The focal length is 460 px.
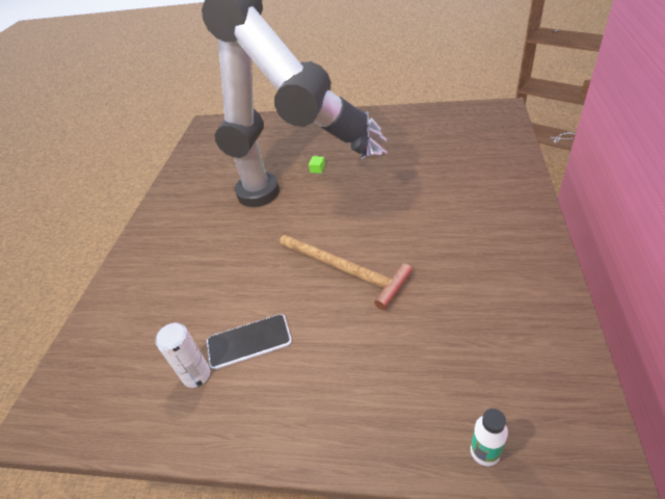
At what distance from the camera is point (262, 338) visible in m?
0.888

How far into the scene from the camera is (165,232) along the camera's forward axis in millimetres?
1163

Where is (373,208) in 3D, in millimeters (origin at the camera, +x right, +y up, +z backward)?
(100, 100, -1129)

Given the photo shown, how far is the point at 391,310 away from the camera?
2.976ft

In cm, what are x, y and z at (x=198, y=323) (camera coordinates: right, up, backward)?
(-27.3, -15.2, -94.3)

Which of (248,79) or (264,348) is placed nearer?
(264,348)

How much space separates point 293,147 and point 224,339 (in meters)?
0.679

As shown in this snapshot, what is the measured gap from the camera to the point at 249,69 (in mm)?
964

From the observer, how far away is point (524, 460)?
0.685 m

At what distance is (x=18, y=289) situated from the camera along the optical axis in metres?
2.138

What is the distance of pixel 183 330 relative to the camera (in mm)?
766

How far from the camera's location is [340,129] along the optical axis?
0.919 meters

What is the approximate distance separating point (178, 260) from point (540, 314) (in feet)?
2.591

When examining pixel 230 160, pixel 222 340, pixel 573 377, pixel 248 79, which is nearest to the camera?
pixel 573 377

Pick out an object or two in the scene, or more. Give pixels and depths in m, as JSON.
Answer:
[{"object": "phone", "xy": [247, 341], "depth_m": 0.887}, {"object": "bottle", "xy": [489, 437], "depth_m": 0.628}, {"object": "hammer", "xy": [355, 270], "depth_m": 0.961}, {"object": "can", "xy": [183, 355], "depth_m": 0.769}]

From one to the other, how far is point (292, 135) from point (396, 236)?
1.820ft

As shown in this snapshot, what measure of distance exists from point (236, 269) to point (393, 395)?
0.457 metres

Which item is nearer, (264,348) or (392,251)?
(264,348)
